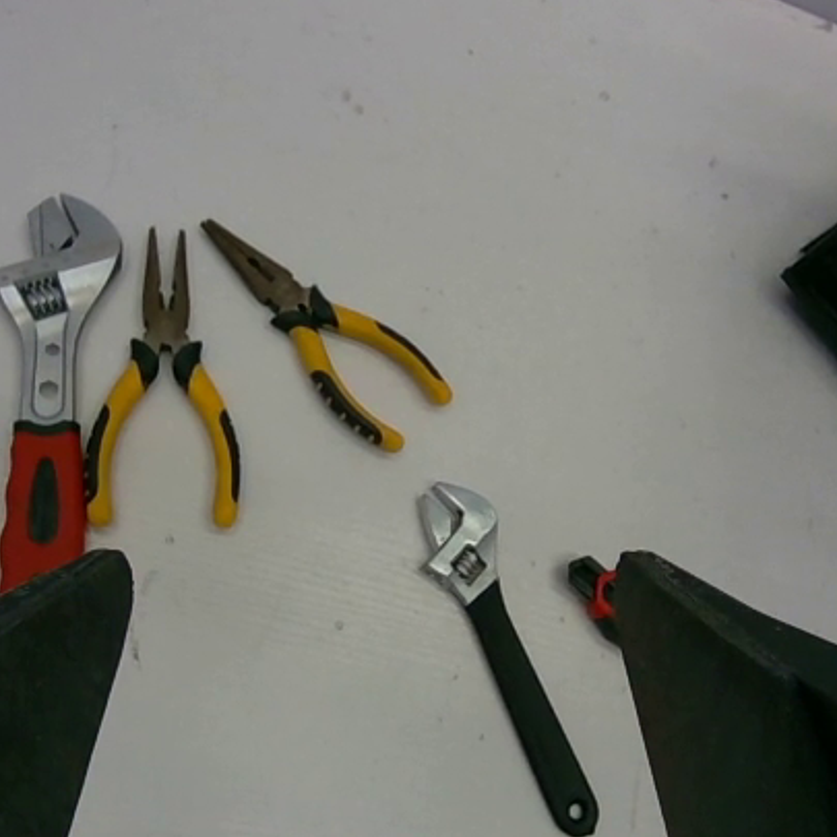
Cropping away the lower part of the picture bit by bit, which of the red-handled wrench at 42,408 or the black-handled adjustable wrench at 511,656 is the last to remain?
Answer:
The red-handled wrench.
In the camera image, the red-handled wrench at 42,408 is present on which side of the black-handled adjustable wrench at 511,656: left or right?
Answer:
Left.
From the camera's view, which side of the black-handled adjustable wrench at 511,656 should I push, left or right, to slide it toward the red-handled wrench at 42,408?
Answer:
Right.
